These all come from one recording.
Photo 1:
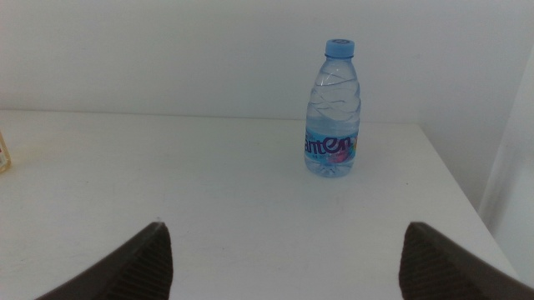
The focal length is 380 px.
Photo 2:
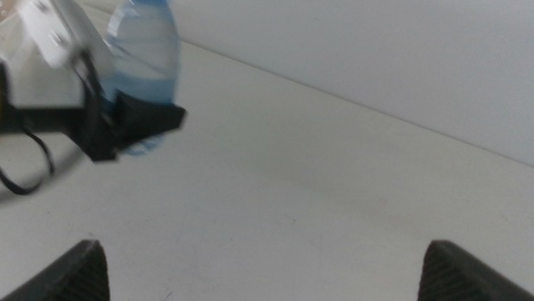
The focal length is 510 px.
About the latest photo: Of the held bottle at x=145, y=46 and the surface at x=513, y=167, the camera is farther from the surface at x=513, y=167.
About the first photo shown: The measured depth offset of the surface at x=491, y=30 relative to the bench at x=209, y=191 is 10.4 cm.
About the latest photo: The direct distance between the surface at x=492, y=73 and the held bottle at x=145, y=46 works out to 39.6 cm.
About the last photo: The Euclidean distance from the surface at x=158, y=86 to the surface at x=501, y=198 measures 42.9 cm.
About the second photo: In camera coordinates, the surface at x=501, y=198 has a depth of 61.0 cm.
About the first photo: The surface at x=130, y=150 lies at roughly 52.9 cm from the camera.
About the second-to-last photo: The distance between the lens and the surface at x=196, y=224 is 39.5 cm.
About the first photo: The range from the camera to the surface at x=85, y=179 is 46.2 cm.
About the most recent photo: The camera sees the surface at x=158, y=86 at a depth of 39.1 cm.
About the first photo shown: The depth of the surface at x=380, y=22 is 56.1 cm.
